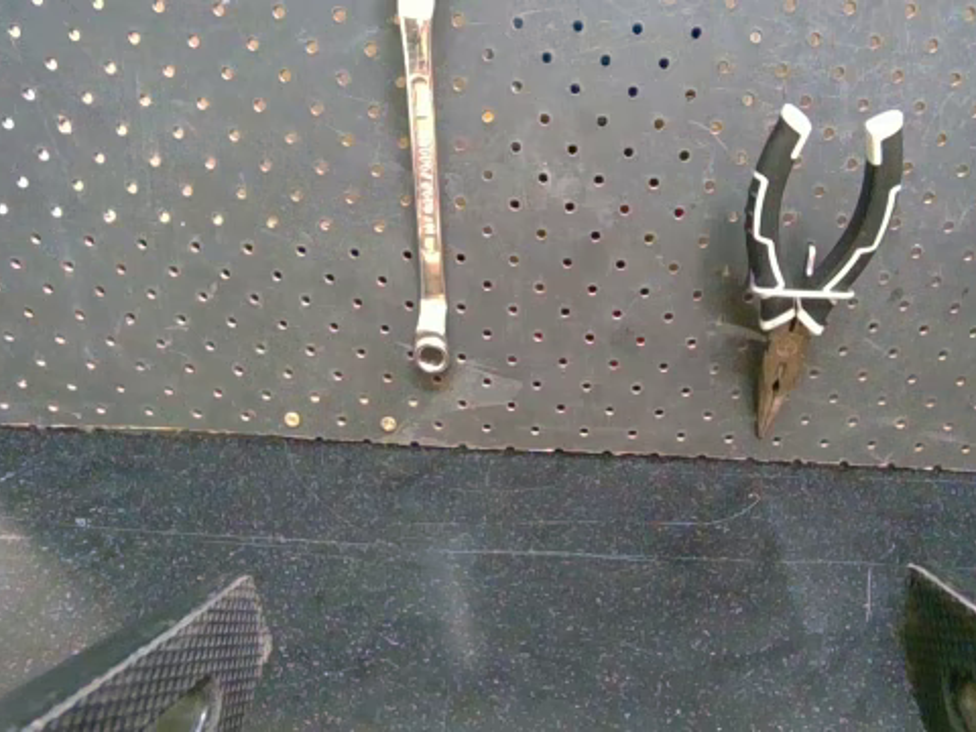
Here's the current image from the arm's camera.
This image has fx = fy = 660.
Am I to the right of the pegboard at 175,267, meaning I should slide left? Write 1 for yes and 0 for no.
1

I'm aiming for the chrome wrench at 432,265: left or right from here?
Left

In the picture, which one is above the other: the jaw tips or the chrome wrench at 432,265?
The chrome wrench at 432,265

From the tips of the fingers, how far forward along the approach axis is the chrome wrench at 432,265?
233 millimeters

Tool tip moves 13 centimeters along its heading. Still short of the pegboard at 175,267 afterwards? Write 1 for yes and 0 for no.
1

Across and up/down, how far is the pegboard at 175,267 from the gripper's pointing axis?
209 millimeters left, then 27 millimeters down

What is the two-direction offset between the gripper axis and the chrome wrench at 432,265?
80 millimeters left, then 24 millimeters down

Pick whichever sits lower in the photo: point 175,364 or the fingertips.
The fingertips

